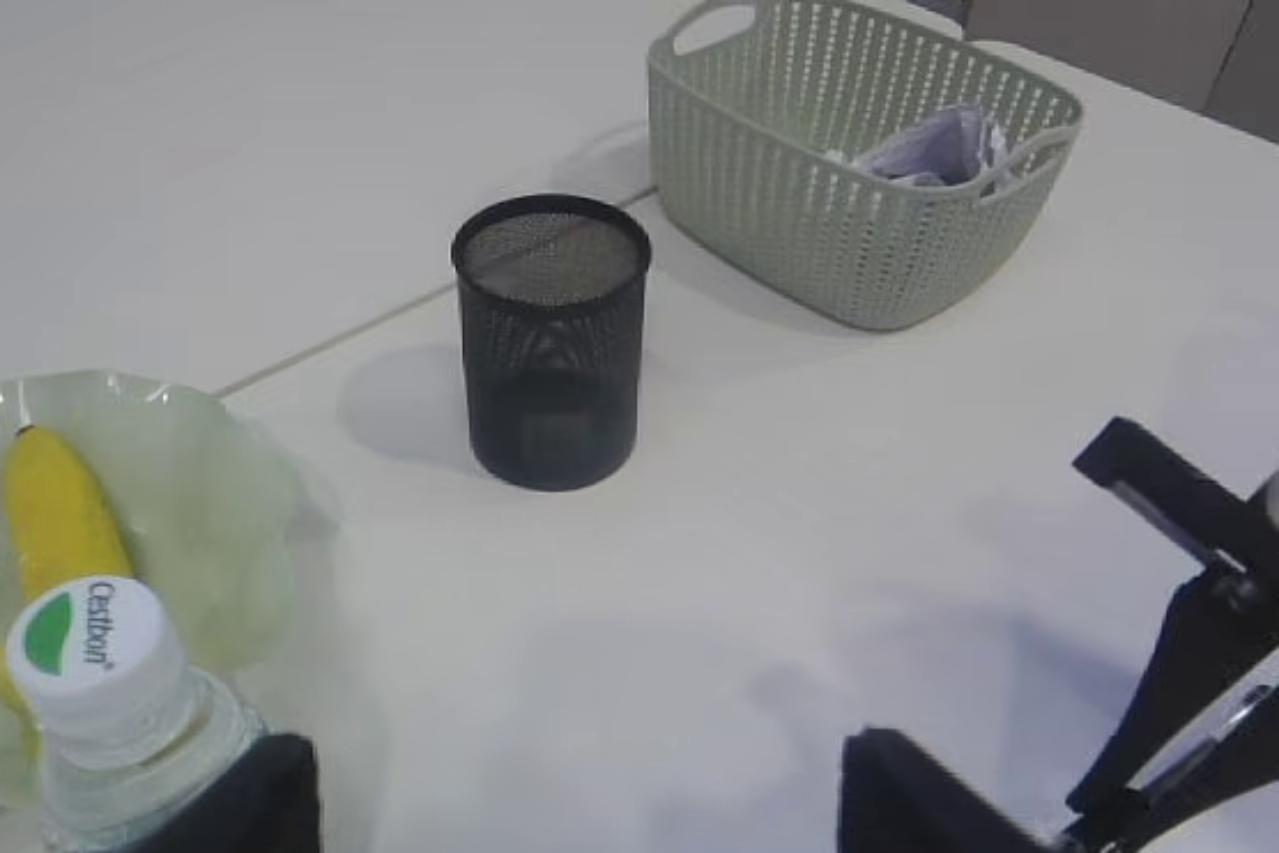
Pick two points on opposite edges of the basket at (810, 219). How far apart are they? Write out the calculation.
Real size ≈ 22.5 cm
Edges: (648, 50), (1021, 242)
Size in pixels = √((1021 − 648)² + (242 − 50)²) = 420 px
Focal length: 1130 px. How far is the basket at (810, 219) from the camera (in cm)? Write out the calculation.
Distance = focal length × real size ÷ size in pixels = 1130 × 22.5 ÷ 420 = 60.5 cm
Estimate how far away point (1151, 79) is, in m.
1.955
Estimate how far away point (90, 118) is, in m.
0.761
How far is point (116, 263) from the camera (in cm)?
64.5
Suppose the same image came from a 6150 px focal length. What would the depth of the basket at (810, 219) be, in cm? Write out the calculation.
Distance = focal length × real size ÷ size in pixels = 6150 × 22.5 ÷ 420 = 329.5 cm
